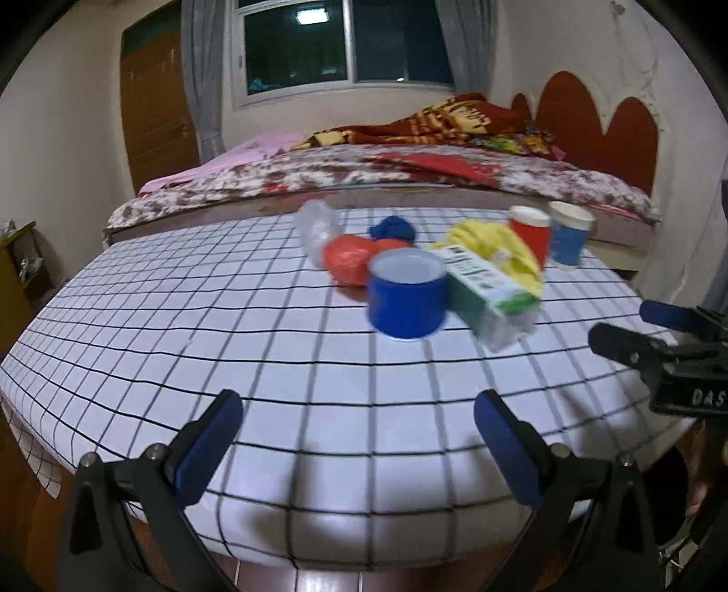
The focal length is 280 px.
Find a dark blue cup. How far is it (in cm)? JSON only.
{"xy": [406, 296], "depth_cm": 21.4}
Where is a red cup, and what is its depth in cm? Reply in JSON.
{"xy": [530, 232], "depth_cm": 25.5}
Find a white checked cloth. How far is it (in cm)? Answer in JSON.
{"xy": [228, 319], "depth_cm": 26.7}
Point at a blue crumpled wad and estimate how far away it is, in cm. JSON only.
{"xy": [392, 229], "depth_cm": 32.8}
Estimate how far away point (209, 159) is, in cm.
160.7
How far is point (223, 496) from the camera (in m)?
0.127
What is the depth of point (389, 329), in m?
0.234
